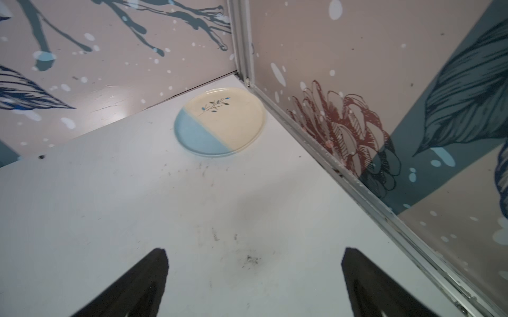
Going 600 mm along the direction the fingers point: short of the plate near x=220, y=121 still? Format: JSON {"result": false}
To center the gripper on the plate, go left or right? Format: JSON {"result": "left"}
